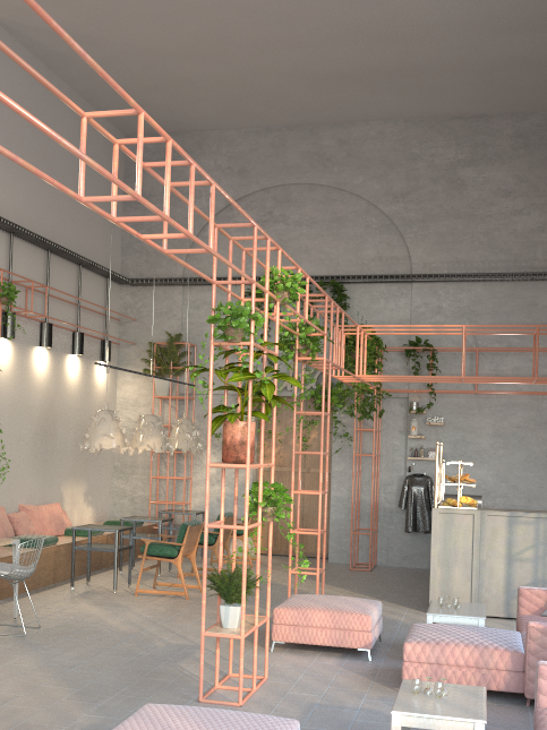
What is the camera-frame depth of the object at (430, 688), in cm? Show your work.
Edges: (412, 686), (447, 691)
Real span across the view: about 21.0 cm
Apparent span = sqrt((447 - 412)^2 + (691 - 686)^2) = 35 px
Focal length: about 1000 px
Distance from the camera = focal length * real span / apparent span = 1000 * 21.0 / 35 = 600.0 cm
